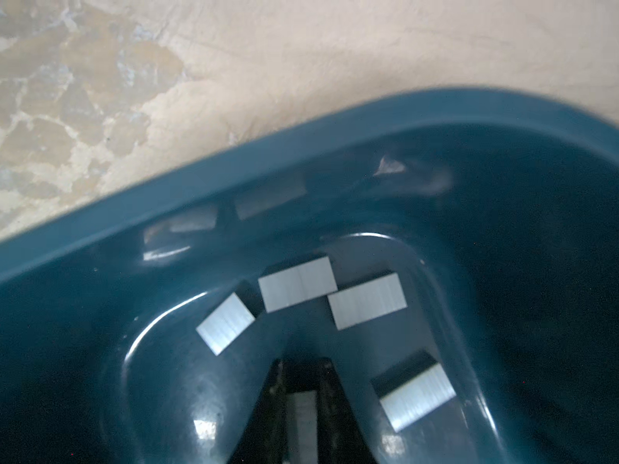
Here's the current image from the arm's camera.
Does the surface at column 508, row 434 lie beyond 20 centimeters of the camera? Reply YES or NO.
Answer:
NO.
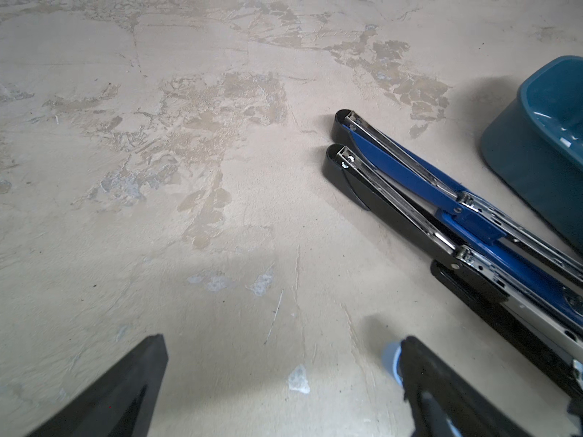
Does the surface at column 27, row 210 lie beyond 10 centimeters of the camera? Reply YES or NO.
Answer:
YES.
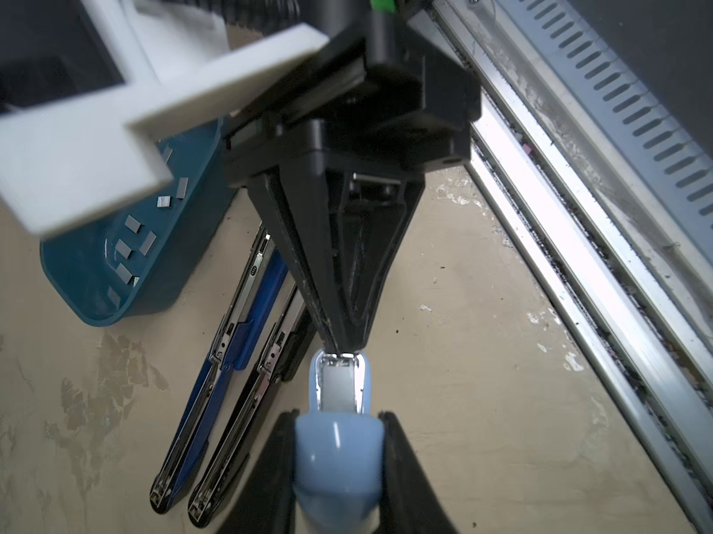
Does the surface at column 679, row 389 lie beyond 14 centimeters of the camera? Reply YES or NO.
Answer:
YES.
